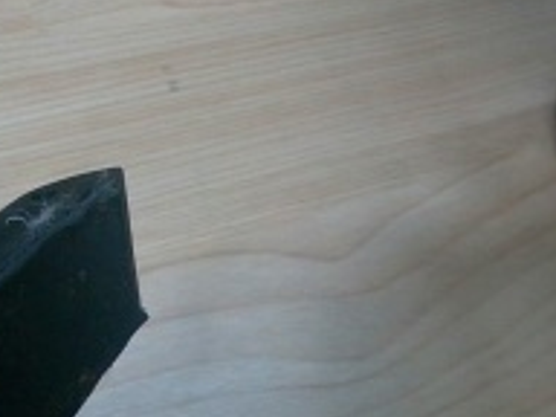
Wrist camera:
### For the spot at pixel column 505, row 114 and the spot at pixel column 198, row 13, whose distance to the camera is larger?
The spot at pixel column 198, row 13.

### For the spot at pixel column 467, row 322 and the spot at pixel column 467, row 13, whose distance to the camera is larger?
The spot at pixel column 467, row 13.

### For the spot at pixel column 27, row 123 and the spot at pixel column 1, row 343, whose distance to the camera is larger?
The spot at pixel column 27, row 123.

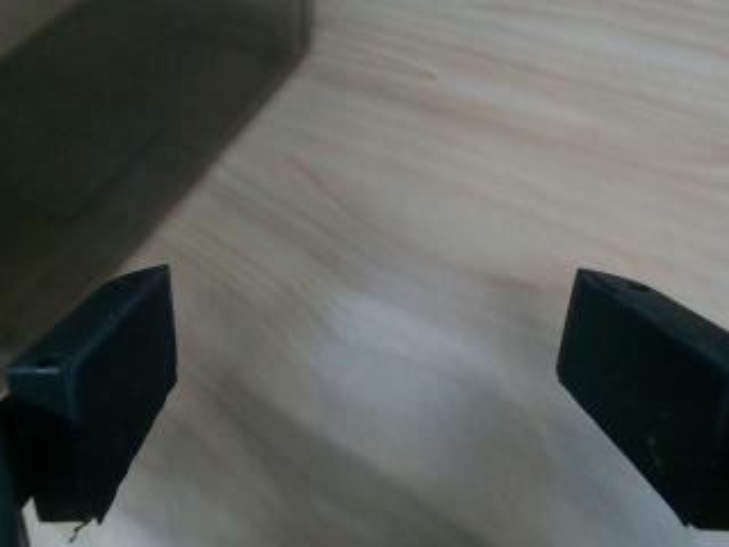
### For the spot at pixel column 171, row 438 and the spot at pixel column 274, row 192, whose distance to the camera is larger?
The spot at pixel column 274, row 192.

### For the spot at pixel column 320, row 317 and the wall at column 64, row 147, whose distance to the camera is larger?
The wall at column 64, row 147.

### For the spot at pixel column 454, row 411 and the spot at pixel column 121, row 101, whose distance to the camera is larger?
The spot at pixel column 121, row 101.

